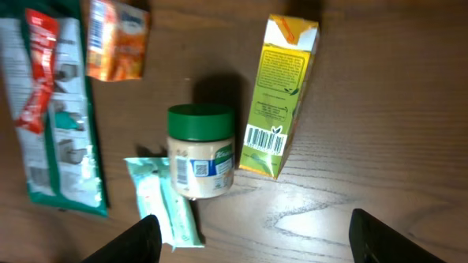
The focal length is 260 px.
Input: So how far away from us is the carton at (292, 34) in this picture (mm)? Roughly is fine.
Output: 193 millimeters.
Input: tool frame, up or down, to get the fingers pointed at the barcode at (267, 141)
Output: Down.
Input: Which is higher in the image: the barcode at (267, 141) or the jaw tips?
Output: The barcode at (267, 141).
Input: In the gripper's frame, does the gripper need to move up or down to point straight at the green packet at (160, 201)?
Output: Down.
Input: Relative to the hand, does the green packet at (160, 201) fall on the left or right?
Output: Left.
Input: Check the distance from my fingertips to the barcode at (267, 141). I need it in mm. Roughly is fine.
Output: 129 millimeters.
